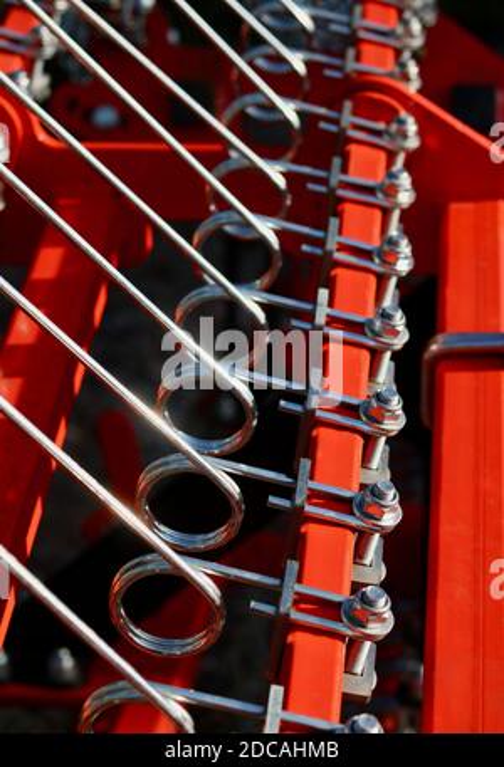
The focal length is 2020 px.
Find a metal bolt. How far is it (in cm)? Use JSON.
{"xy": [365, 625], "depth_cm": 134.8}
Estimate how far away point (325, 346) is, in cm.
155.5
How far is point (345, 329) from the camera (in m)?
1.576
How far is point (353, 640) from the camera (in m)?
1.370
